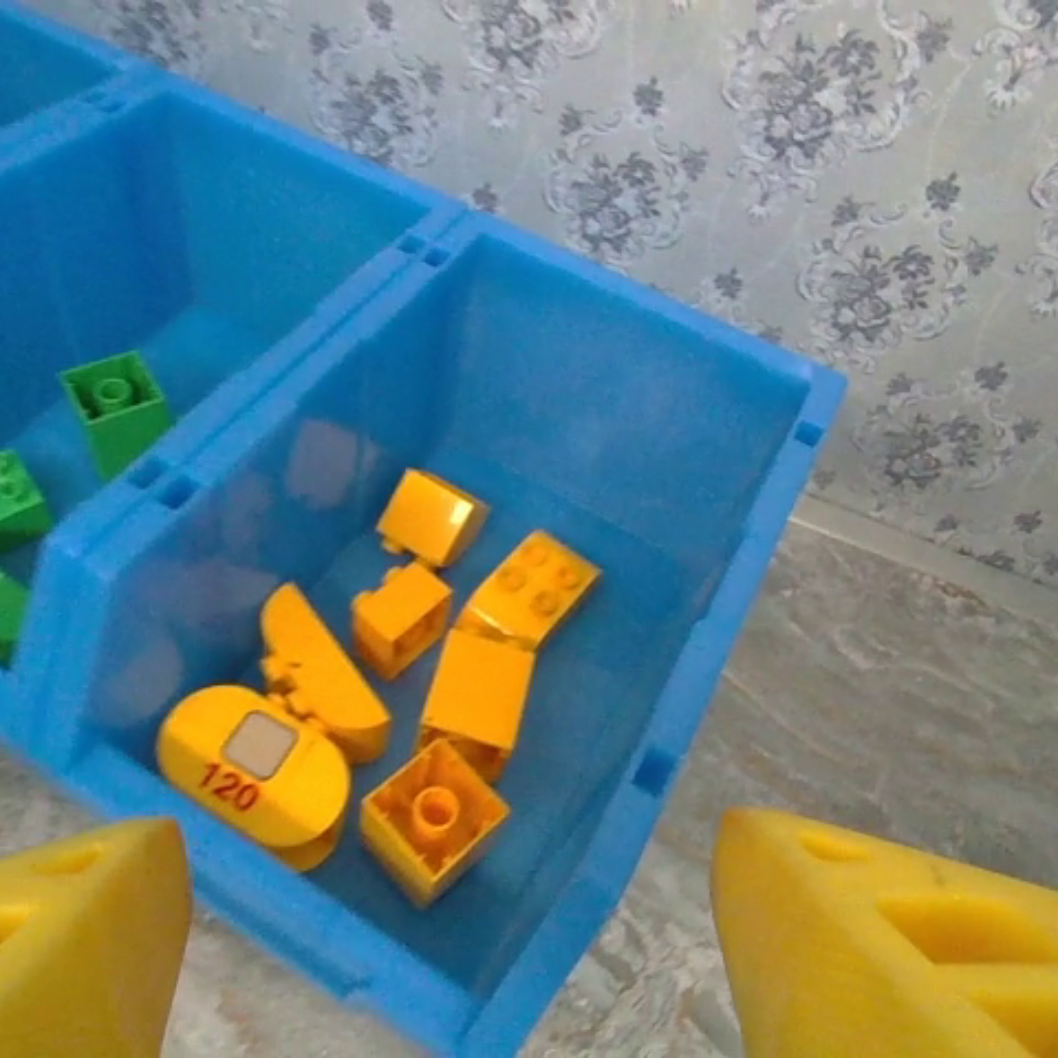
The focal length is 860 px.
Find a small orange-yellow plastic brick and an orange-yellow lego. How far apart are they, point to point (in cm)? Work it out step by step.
Small orange-yellow plastic brick: pixel (433, 816), depth ~ 26.5 cm
Orange-yellow lego: pixel (400, 618), depth ~ 30.7 cm
Difference in the image plane ~ 5.8 cm
Depth difference = 30.7 - 26.5 = 4.2 cm
Total distance = sqrt(difference in the image plane**2 + depth difference**2) = sqrt(5.8**2 + 4.2**2) = 7.2 cm
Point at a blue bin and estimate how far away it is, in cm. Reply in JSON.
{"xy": [340, 329], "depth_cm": 27.9}
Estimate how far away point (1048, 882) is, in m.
0.314
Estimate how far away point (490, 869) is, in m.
0.289
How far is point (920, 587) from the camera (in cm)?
39.2
